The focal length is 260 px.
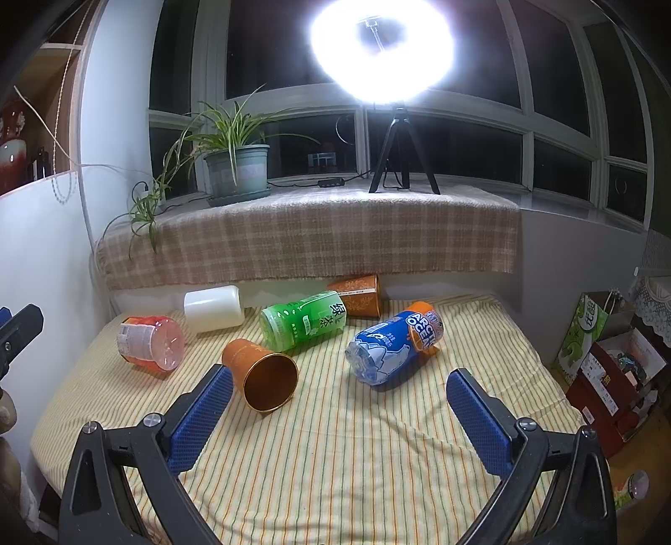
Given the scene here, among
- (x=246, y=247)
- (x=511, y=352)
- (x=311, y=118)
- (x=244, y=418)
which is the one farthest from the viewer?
(x=311, y=118)

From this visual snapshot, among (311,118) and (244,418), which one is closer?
(244,418)

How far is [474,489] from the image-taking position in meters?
0.166

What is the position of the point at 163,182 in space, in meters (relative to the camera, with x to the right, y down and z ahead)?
(-0.338, -0.201, 0.384)

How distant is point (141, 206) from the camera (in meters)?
0.385

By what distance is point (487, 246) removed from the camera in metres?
0.432

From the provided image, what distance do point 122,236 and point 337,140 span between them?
1.006 metres

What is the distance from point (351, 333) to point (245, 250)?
23.8cm

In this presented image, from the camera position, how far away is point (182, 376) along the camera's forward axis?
1.067 ft

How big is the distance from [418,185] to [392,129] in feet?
0.587

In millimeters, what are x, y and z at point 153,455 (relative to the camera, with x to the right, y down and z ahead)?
(-51, 46, 46)

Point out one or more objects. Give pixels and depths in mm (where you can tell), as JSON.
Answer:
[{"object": "striped sheet", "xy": [357, 440], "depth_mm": 241}, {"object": "orange cup", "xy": [260, 373]}]

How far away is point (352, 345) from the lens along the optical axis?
0.306 meters

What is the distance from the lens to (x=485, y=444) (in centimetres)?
6.6

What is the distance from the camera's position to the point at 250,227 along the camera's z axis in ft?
1.395

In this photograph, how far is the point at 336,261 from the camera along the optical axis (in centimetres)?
45.4

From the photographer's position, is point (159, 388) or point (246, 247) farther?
point (246, 247)

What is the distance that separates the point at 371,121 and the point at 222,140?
2.725 ft
